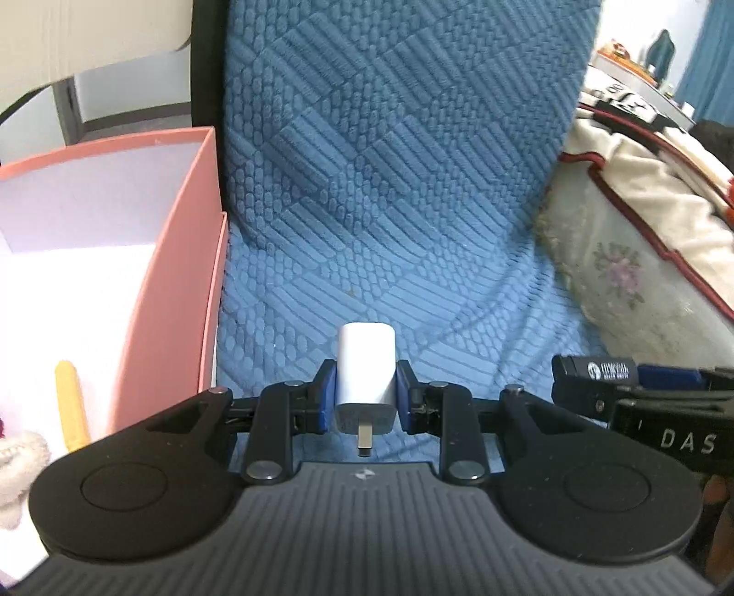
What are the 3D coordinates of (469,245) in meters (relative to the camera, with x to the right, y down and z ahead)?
(0.110, -0.045, 0.354)

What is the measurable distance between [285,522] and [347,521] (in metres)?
0.010

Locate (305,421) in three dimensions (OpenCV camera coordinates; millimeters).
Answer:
(-17, 39, 97)

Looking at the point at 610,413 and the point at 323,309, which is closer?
the point at 610,413

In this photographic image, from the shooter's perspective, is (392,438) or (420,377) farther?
(420,377)

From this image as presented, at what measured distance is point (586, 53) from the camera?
249mm

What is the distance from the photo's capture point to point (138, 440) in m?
0.061

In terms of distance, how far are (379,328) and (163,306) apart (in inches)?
3.96

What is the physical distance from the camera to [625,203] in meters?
0.281

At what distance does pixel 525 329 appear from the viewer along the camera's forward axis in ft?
0.963

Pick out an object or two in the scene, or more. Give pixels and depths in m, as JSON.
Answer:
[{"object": "white charger", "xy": [365, 373], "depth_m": 0.131}, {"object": "pink box", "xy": [183, 256], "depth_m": 0.178}]

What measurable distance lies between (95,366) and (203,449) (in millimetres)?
225

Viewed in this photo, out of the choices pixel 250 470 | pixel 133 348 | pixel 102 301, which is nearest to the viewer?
pixel 250 470

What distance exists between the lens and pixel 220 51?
206 mm

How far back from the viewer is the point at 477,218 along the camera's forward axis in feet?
1.166

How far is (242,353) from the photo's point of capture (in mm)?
235

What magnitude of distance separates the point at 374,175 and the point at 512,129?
0.155 metres

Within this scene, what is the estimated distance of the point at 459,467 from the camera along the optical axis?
6.2 cm
